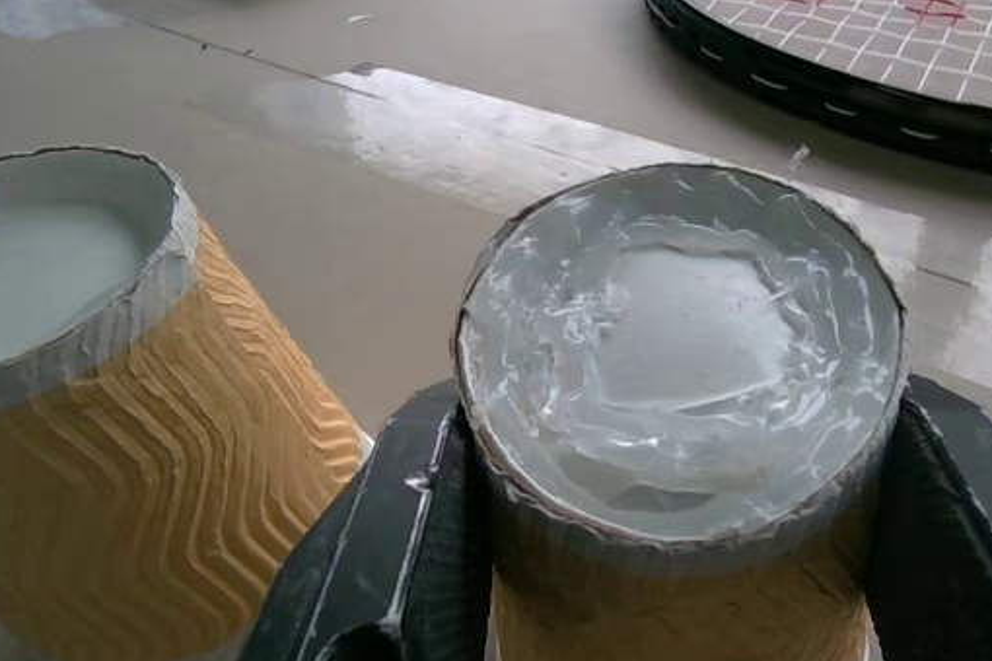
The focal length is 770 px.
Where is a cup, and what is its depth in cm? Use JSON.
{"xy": [679, 347], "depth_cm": 8.3}
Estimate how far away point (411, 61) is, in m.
0.292
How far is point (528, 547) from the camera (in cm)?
7.8
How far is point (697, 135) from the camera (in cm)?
24.4
